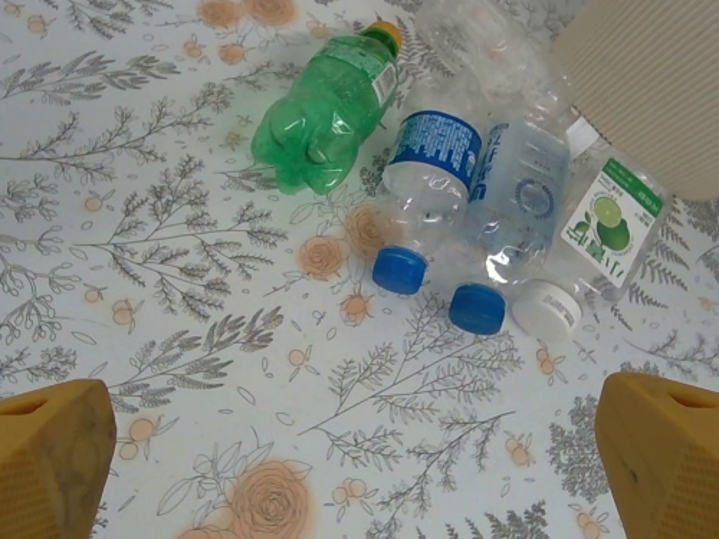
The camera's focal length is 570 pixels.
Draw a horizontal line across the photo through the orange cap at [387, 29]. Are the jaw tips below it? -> Yes.
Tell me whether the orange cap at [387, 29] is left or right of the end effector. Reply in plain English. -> The side of the gripper that the orange cap at [387, 29] is on is the right.
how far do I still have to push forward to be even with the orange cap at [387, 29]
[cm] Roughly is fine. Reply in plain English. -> The fingertips would draw level with the orange cap at [387, 29] after a forward move of 36 centimetres.
